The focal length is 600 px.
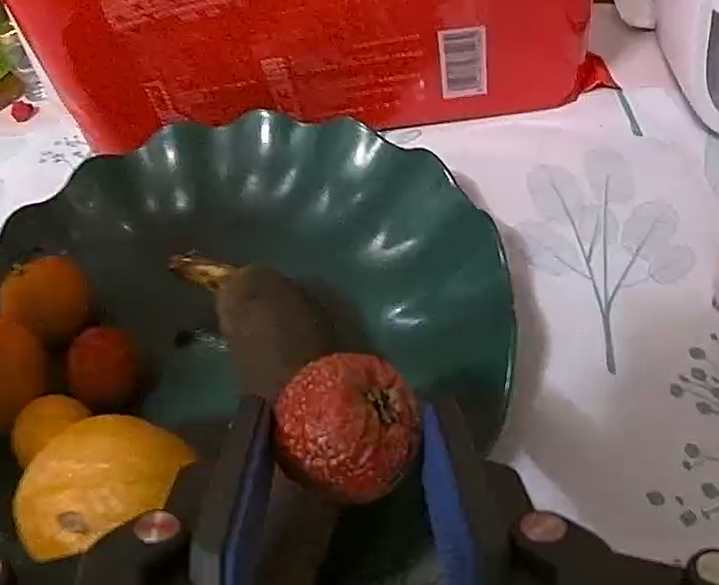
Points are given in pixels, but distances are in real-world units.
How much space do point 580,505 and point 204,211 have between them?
0.664ft

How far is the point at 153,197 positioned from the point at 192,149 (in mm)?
31

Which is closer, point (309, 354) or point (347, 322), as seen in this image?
point (309, 354)

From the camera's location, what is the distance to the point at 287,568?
0.419 feet

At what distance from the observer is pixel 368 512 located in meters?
0.156

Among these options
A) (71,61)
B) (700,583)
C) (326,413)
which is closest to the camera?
(700,583)

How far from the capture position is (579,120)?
0.925ft

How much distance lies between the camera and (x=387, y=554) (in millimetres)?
145

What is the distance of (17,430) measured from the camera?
17.2cm

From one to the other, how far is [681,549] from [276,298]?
0.151 m

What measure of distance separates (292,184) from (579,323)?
0.140 meters

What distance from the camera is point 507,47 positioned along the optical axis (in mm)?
256

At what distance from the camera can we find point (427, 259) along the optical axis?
0.220 metres

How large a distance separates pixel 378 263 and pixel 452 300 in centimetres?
3.9

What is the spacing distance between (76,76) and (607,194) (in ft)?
0.852

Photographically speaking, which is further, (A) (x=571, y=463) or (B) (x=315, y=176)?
(B) (x=315, y=176)

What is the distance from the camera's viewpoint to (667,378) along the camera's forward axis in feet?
0.604

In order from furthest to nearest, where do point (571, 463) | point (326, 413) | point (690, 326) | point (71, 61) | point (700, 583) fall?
point (71, 61) > point (690, 326) > point (571, 463) > point (326, 413) > point (700, 583)

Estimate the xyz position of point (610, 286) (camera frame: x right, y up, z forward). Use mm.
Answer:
(96, 2, 213)

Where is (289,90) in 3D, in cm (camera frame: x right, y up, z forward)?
(-3.3, 9.6, 27.0)

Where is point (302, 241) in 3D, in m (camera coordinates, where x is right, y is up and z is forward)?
(-0.024, 0.021, 0.246)

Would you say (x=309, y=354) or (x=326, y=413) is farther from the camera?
(x=309, y=354)

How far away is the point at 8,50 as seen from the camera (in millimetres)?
382
